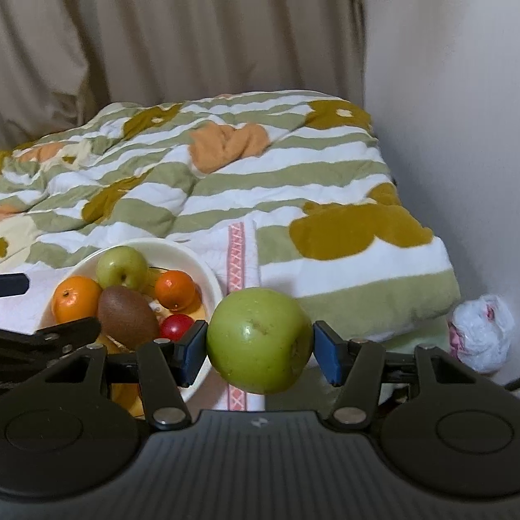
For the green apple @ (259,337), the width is 0.044 meters.
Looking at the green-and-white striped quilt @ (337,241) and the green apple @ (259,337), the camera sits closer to the green apple.
